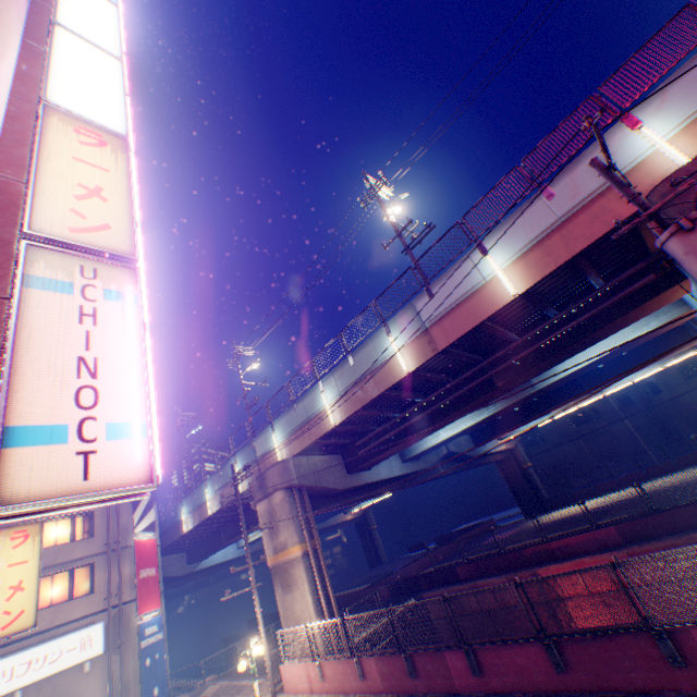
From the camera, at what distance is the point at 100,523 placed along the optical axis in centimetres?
2195

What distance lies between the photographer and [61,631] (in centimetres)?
1847

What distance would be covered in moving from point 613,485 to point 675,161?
1356 inches

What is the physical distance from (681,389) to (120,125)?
52.4 metres

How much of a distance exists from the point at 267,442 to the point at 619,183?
64.6 ft

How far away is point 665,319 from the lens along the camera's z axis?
1552cm

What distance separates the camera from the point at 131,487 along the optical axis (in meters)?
3.74

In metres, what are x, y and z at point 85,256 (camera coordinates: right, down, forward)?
(-3.73, -1.30, 4.94)

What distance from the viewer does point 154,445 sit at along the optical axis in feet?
13.5

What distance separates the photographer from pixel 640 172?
9539mm

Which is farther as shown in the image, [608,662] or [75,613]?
[75,613]

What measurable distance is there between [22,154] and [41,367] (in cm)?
268

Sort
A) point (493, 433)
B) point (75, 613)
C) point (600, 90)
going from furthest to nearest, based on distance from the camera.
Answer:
1. point (493, 433)
2. point (75, 613)
3. point (600, 90)

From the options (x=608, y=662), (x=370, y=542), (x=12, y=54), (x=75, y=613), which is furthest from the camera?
(x=370, y=542)

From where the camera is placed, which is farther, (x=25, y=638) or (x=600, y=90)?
(x=25, y=638)

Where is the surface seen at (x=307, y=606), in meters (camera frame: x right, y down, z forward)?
(-1.90, 12.01, 16.25)

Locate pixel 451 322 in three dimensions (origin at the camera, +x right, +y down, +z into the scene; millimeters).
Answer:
(3894, -968, 13188)

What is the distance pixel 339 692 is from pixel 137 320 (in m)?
15.0

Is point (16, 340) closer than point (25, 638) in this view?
Yes

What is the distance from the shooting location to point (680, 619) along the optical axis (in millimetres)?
6539

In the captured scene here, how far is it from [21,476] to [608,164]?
449 inches

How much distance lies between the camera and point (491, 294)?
1219 centimetres

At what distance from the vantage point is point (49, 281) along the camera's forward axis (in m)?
4.44
